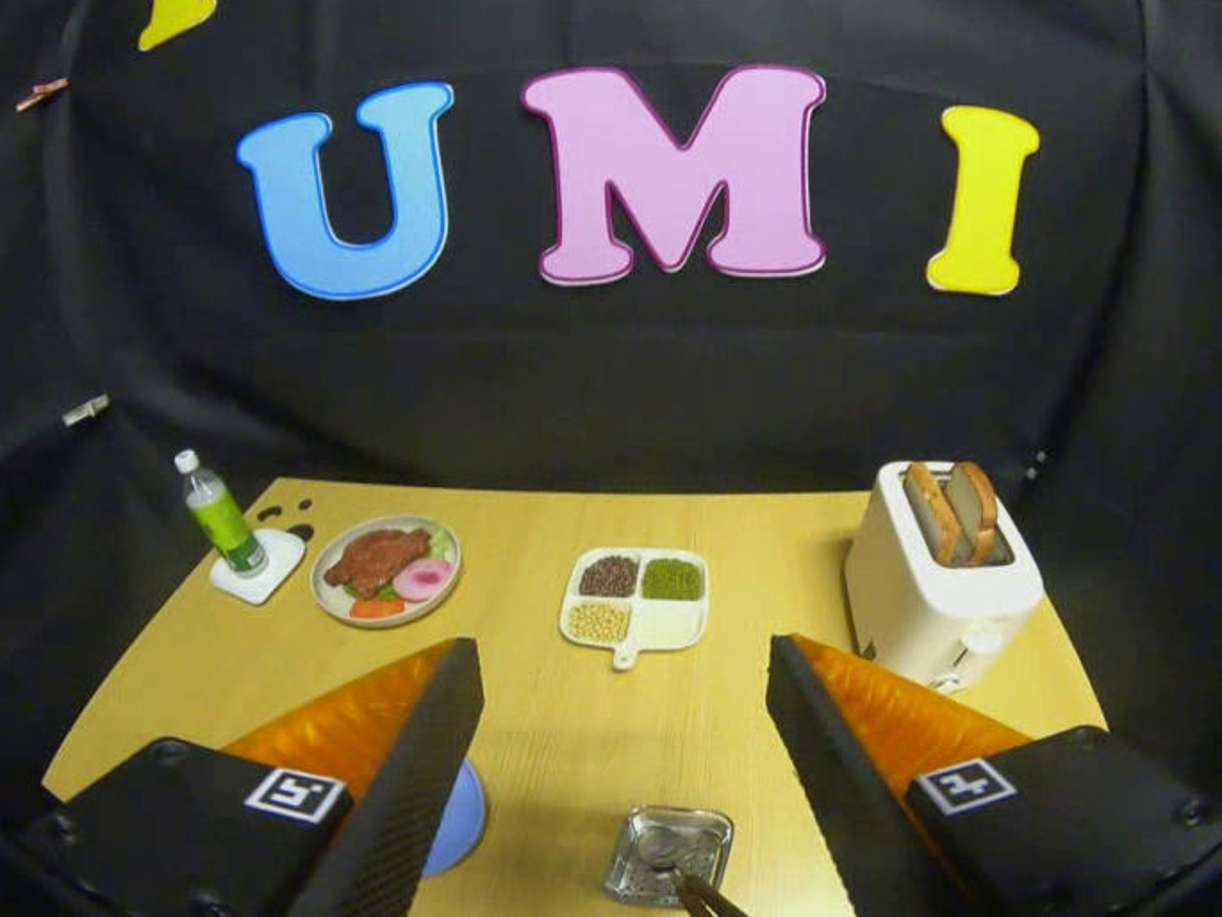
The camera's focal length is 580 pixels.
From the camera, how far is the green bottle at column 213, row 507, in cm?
60.7 cm.
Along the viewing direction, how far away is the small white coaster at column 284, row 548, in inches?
28.6 in.
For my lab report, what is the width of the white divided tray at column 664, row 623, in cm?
16.0 cm.
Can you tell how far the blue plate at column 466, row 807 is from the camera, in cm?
37.9 cm.
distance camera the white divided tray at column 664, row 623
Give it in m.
0.582 m.
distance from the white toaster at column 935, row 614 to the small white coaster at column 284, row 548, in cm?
80.8 cm.
